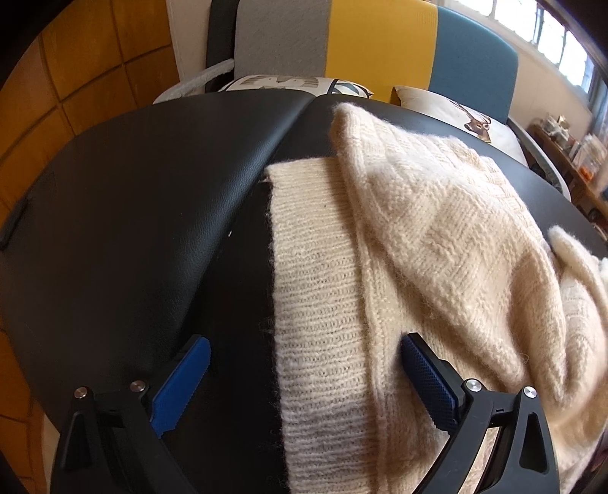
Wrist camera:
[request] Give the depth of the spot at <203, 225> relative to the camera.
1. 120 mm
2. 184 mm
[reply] 2
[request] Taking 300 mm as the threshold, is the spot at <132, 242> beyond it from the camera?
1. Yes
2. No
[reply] 2
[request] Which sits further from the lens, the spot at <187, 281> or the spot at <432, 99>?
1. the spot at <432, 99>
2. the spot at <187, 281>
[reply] 1
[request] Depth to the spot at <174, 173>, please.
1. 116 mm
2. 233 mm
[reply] 2
